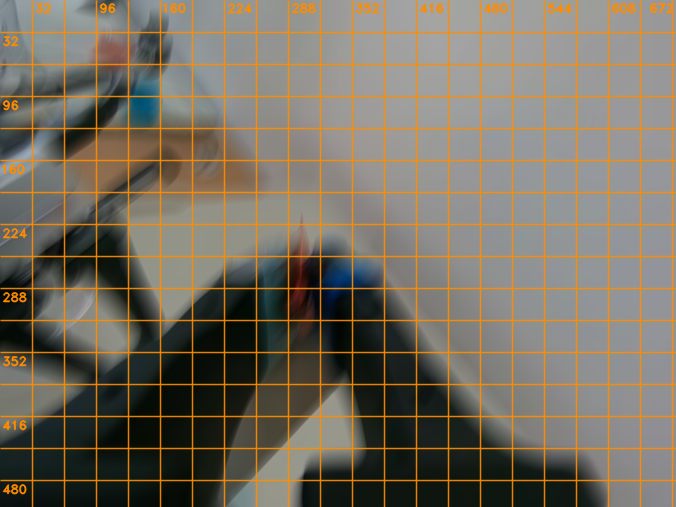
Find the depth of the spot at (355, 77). Its depth is about 76.6 cm.
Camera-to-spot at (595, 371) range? Somewhere near 56.0 cm.
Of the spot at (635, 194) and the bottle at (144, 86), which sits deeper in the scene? The bottle at (144, 86) sits farther back.
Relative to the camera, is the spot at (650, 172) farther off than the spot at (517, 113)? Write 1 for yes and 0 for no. 0
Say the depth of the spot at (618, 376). Roughly 54.2 cm from the viewpoint.
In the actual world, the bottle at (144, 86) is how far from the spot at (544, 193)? Around 87.9 cm.
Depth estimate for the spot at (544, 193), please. About 57.1 cm.
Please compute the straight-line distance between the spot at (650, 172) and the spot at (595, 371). Roughly 27.0 cm in a straight line.
